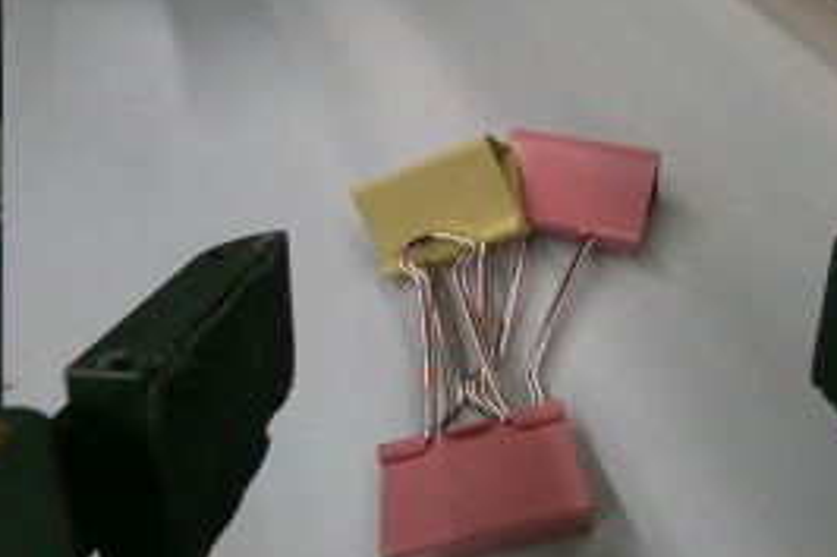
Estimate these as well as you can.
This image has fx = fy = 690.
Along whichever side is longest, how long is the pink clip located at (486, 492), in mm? Approximately 41 millimetres.
